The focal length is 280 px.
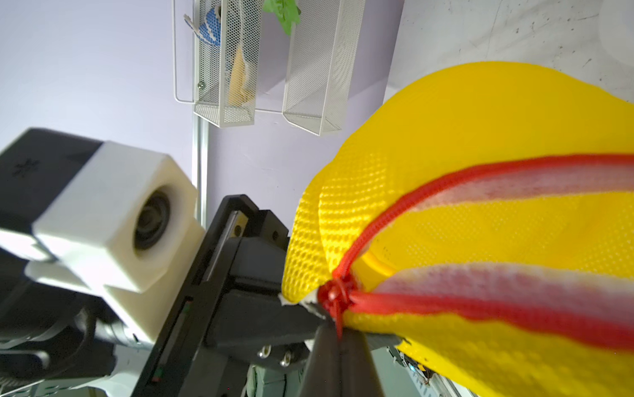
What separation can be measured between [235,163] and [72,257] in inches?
23.44

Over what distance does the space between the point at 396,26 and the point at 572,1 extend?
1.247 feet

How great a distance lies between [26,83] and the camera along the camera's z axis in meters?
0.498

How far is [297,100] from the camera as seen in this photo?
596mm

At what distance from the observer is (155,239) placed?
9.8 cm

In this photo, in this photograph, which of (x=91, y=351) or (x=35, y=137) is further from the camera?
(x=91, y=351)

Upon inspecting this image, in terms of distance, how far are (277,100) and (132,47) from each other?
265 mm

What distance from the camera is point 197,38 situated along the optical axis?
0.513m

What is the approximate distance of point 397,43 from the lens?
1.943ft

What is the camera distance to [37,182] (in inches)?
3.15

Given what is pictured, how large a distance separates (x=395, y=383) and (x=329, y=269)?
2.102 ft

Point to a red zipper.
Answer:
(551, 316)

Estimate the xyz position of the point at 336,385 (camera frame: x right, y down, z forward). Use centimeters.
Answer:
(0.5, 4.2, 7.1)

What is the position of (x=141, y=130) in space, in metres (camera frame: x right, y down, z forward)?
(-0.340, -0.127, 0.574)

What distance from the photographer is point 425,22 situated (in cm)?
50.4

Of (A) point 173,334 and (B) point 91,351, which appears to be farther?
(B) point 91,351

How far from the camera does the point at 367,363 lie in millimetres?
76

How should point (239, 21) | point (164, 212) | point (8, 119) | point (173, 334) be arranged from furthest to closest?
1. point (8, 119)
2. point (239, 21)
3. point (173, 334)
4. point (164, 212)
